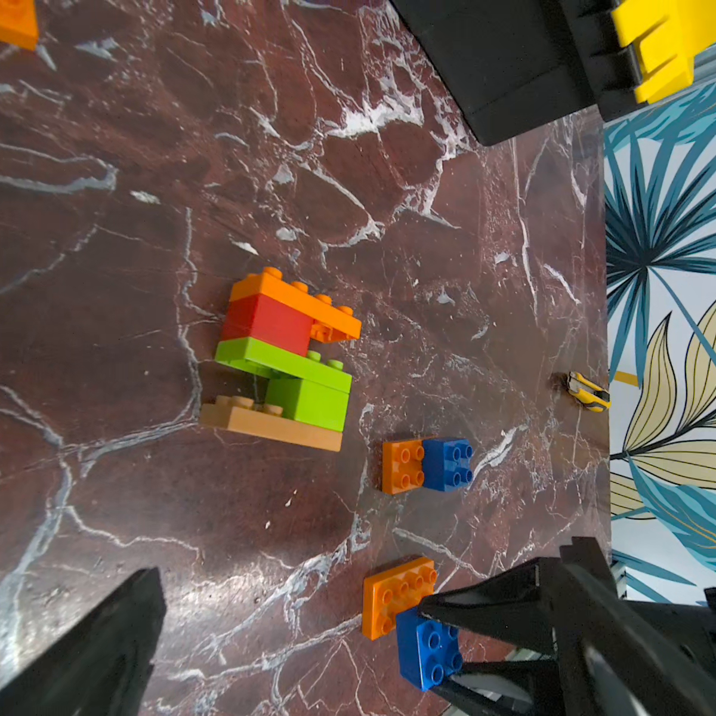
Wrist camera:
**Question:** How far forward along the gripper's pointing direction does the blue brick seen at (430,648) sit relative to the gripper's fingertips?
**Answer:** 0.068 m

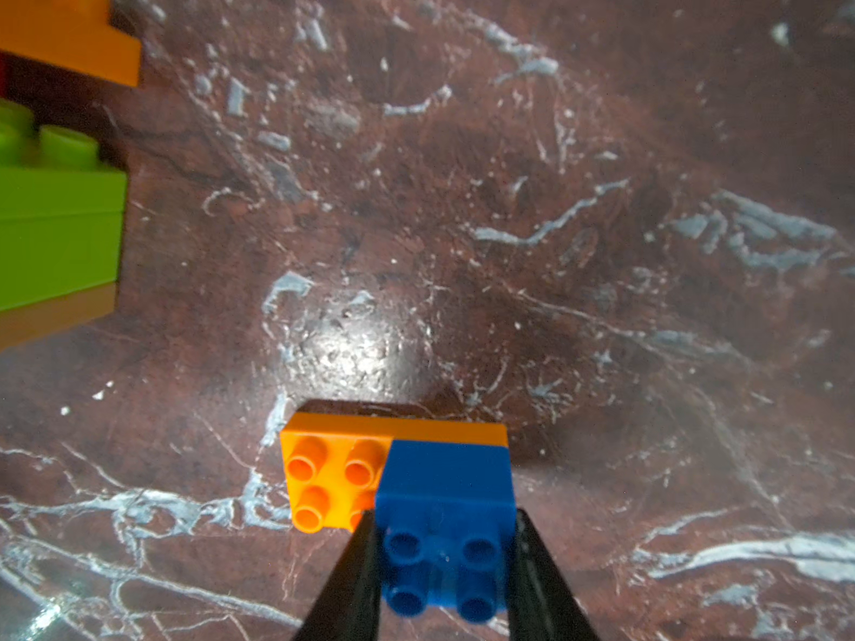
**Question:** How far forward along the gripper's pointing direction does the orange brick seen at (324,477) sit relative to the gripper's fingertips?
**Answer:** 0.012 m

